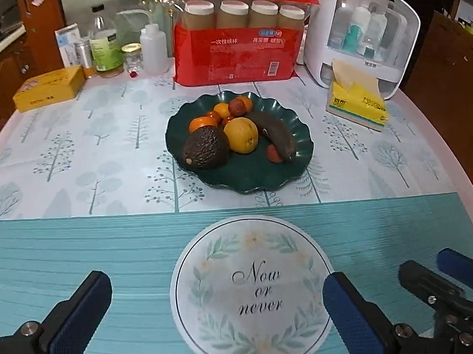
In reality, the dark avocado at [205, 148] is 2.5 inches wide.
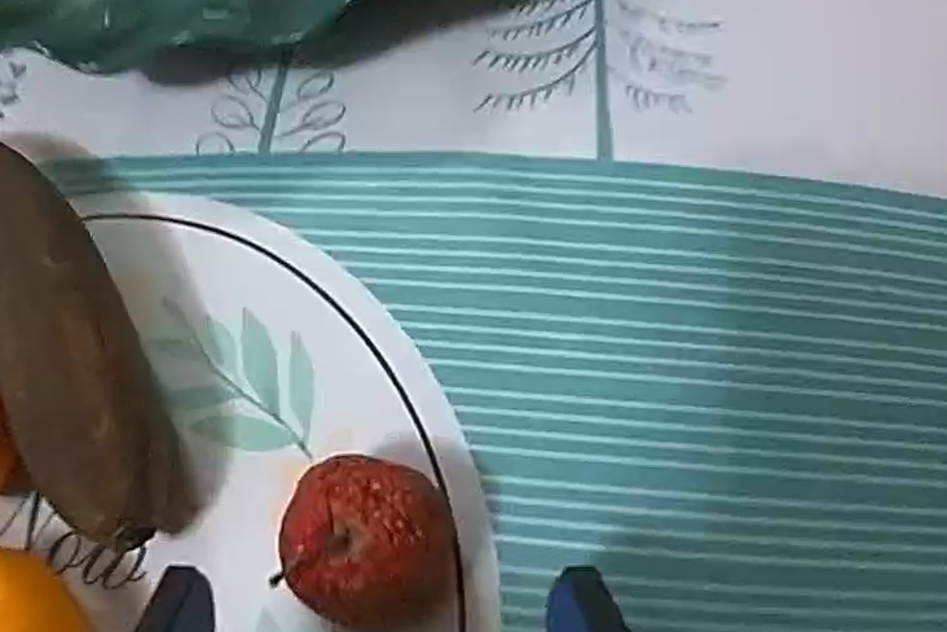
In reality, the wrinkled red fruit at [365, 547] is 1.2 inches wide.
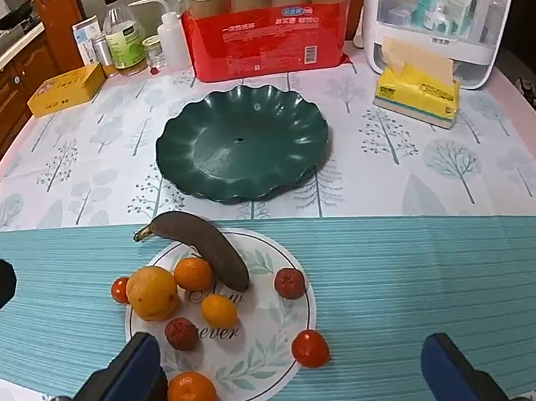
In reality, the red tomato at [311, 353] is 1.4 inches wide.
